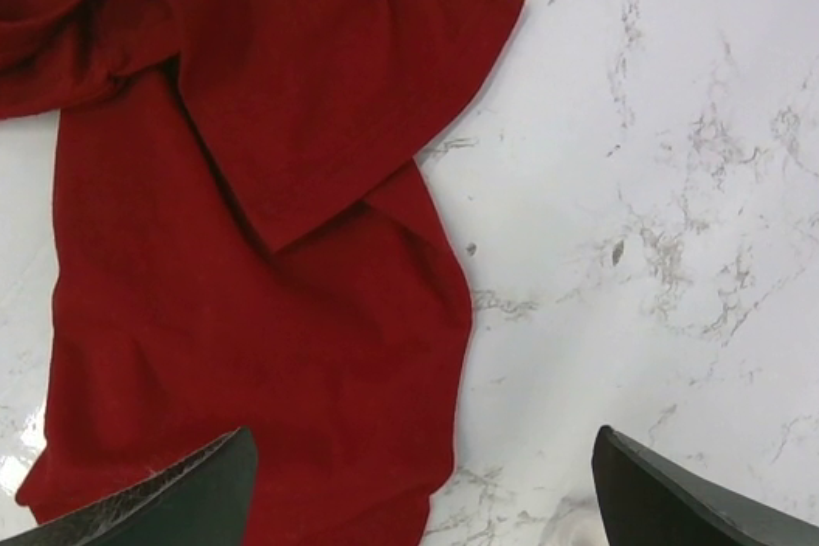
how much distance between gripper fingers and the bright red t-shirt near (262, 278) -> ~16.5 cm
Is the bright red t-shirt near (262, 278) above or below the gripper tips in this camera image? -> above
